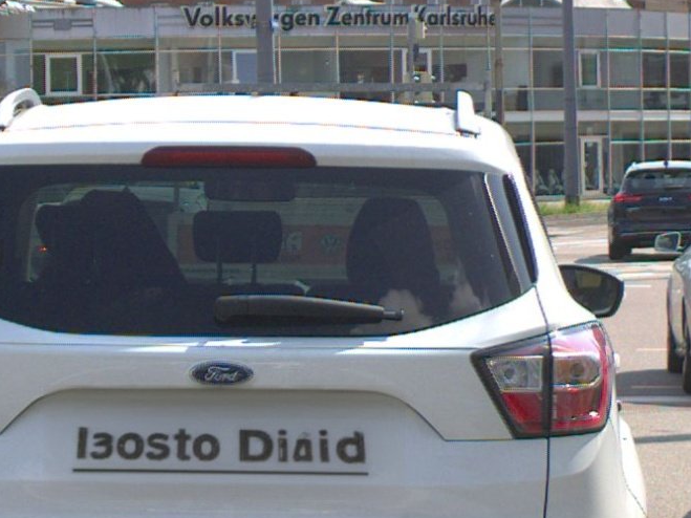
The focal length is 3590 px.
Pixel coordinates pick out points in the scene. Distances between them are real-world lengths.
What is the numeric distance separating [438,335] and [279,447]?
0.39m

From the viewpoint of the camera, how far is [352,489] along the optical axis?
7.02 m

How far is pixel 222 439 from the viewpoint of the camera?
23.1 ft

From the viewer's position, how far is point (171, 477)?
7.03m

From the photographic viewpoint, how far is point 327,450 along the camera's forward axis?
23.1 feet

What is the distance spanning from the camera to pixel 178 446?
718cm

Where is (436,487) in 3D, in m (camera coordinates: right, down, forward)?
(0.18, 0.44, 7.04)

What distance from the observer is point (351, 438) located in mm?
7035

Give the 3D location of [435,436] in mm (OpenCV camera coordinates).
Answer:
(176, 345, 7047)

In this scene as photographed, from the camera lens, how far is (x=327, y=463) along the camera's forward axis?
7038 millimetres

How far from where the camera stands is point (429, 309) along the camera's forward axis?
7.06 m

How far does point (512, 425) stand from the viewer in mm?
7067

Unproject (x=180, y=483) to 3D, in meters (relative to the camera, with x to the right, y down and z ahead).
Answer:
(-0.32, 0.44, 7.07)
